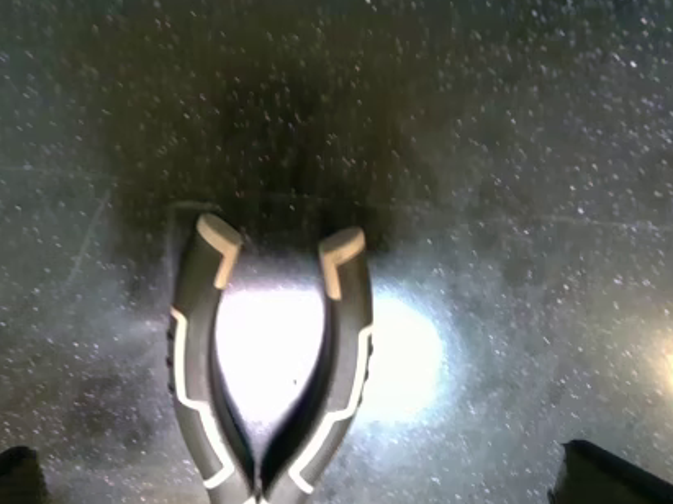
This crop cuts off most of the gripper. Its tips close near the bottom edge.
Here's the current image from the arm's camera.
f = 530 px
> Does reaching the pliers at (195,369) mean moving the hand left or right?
left
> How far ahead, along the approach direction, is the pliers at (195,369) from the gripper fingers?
around 48 mm
